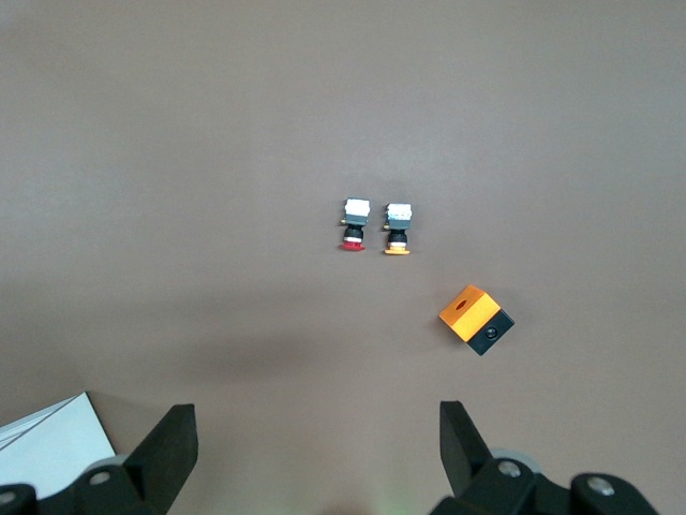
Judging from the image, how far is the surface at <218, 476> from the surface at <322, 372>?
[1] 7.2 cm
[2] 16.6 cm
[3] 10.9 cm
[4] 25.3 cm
[4] 25.3 cm
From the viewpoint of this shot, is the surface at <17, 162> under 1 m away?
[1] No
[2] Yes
[2] Yes
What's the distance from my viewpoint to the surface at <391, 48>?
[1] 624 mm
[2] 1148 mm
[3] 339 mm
[1] 624 mm
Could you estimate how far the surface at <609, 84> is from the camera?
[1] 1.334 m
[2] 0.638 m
[2] 0.638 m
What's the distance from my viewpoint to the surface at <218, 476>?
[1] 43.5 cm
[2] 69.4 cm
[2] 69.4 cm
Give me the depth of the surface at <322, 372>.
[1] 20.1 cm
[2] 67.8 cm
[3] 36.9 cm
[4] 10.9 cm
[2] 67.8 cm
